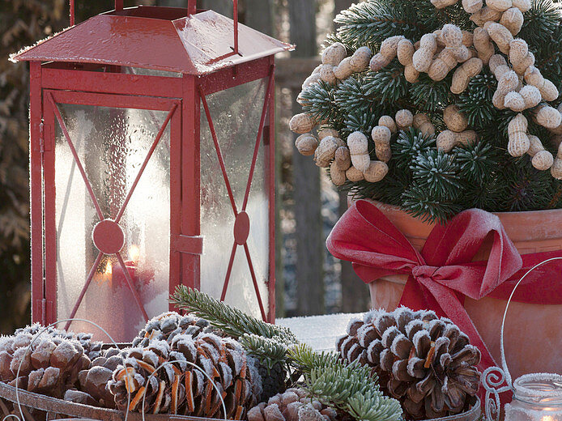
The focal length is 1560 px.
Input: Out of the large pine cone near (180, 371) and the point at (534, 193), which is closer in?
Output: The large pine cone near (180, 371)
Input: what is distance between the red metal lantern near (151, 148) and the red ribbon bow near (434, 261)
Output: Approximately 0.26 m
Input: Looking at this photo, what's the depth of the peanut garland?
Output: Approximately 1.35 m
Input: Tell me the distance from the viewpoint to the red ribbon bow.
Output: Approximately 1.34 m
